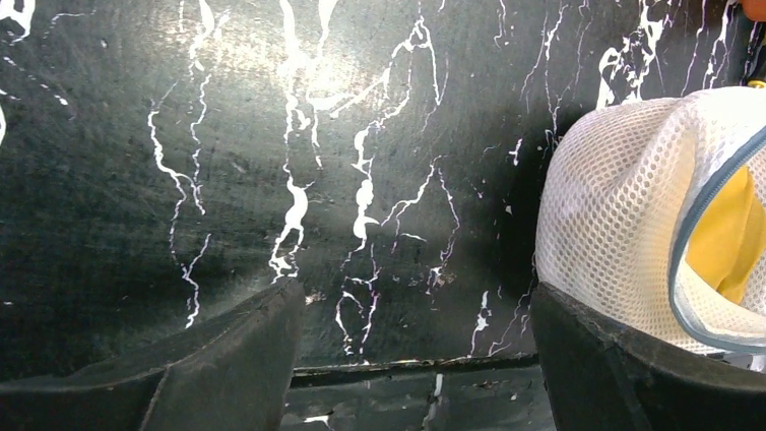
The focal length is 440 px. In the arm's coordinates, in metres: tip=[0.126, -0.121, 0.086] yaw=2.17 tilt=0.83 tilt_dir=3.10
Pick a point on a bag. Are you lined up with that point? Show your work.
Bag: at (650, 155)
Going straight down, the gripper lands at: (330, 243)
Offset right in the image ≈ 0.123 m
Offset up in the image ≈ 0.042 m
Image right, in the arm's axes = (cos(yaw), sin(yaw)) = (cos(2.17), sin(2.17)) = (-0.564, 0.826)
Image up, in the arm's axes = (-sin(yaw), cos(yaw)) = (-0.826, -0.564)
Move = offset right · image right + offset up · image up = 0.123 · (-0.564, 0.826) + 0.042 · (-0.826, -0.564) = (-0.104, 0.078) m
New position = tip + move = (0.126, -0.121) + (-0.104, 0.078) = (0.022, -0.043) m
Length of the move = √((-0.104)² + 0.078²) = 0.130 m
Lined up (within 0.02 m)? 0.130 ≥ 0.02, so no
